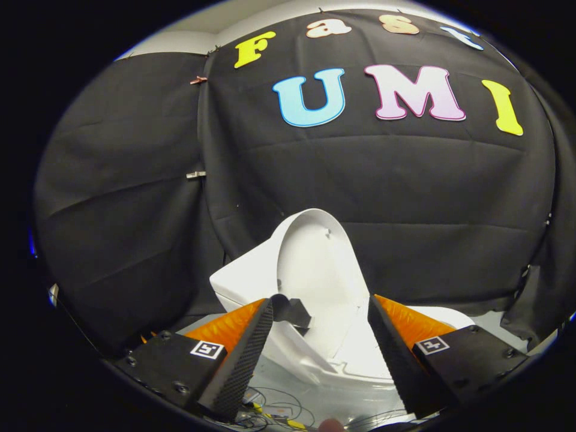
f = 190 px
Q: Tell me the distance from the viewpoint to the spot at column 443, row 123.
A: About 45.9 cm from the camera.
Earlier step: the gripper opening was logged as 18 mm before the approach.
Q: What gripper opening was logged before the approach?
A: The logged gripper opening was 18 mm.
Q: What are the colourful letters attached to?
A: The black cloth backdrop
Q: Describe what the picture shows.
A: A wide-angle view past two black and orange gripper fingers shows a white object with an open, rounded part in front of a black cloth with colourful letters on it.
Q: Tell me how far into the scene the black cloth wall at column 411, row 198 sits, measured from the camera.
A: The depth is 63.6 cm.
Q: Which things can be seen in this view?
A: A two-fingered gripper, a white curved object, a black cloth backdrop, colourful letters and some thin cables.
